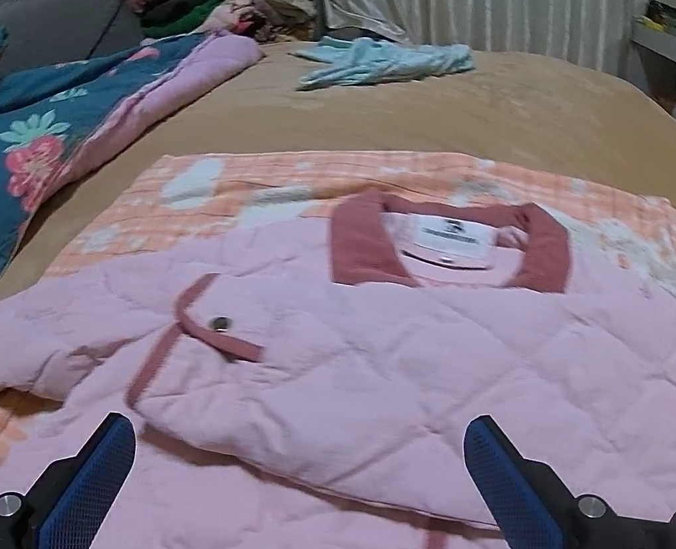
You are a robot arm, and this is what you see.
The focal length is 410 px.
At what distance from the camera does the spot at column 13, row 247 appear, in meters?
0.495
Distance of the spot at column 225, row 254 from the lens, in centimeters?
38.6
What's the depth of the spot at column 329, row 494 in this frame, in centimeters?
20.9
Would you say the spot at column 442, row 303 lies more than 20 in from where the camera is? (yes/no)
no
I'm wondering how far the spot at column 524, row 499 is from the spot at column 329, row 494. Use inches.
6.5
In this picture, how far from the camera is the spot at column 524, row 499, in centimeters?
7.2
